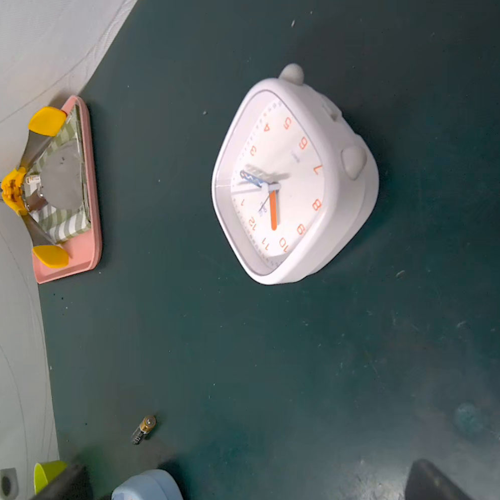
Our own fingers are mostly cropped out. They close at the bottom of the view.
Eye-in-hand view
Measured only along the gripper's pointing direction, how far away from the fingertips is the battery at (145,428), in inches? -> 8.4 in
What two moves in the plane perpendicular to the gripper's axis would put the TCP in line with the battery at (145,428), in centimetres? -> left 10.8 cm, down 21.1 cm
